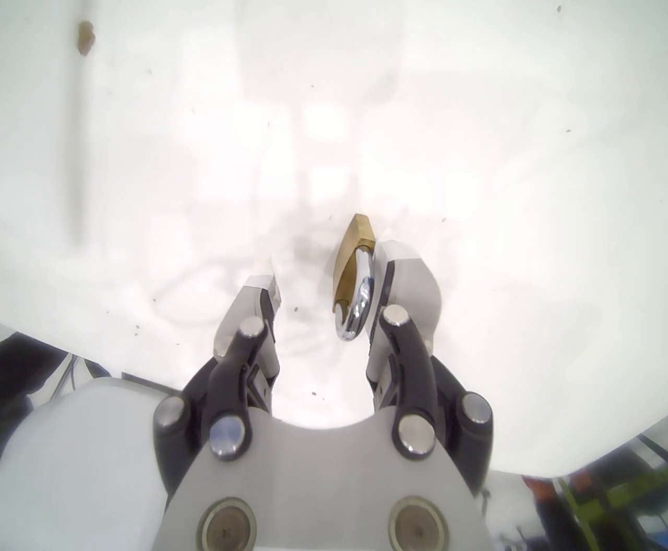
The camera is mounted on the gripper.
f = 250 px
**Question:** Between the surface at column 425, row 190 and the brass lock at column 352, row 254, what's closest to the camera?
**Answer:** brass lock at column 352, row 254

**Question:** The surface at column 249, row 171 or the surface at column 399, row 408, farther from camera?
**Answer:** surface at column 249, row 171

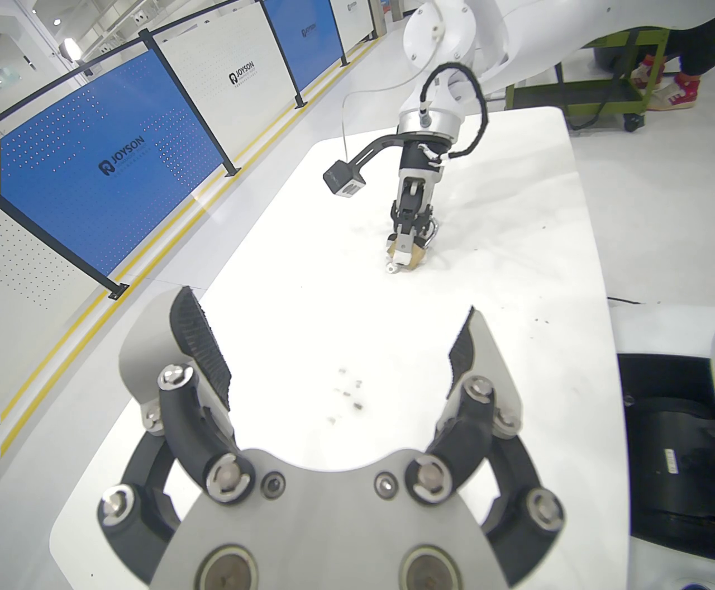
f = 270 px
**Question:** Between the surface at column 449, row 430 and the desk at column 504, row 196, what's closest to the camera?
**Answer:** surface at column 449, row 430

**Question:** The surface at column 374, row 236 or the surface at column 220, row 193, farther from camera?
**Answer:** surface at column 220, row 193

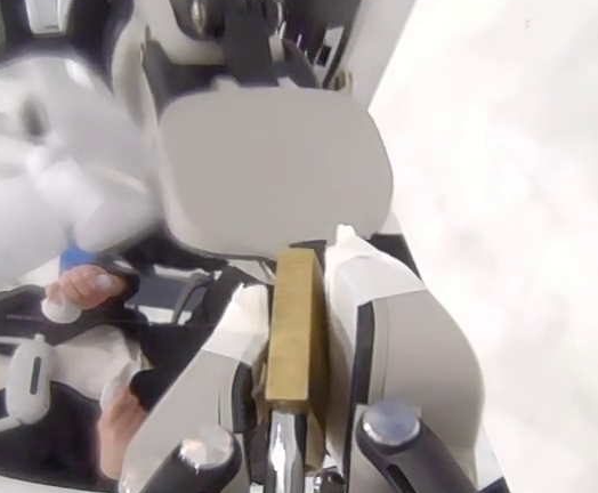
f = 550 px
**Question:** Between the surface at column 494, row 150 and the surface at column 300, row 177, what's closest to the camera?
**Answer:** surface at column 300, row 177

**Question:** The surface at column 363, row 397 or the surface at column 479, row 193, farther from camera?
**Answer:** surface at column 479, row 193

